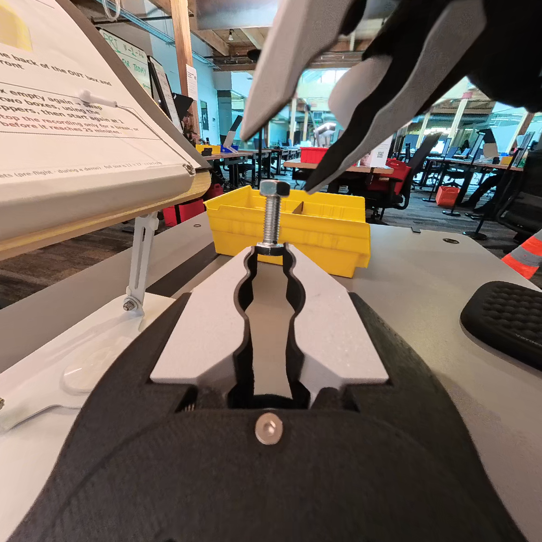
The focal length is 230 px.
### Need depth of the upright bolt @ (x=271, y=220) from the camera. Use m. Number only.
0.131

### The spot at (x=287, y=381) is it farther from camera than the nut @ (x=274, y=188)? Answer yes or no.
yes

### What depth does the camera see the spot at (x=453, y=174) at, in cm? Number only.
482.5

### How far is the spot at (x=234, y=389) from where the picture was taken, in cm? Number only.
20.7

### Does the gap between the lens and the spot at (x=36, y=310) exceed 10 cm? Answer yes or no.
yes

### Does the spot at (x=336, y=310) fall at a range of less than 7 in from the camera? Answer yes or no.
yes

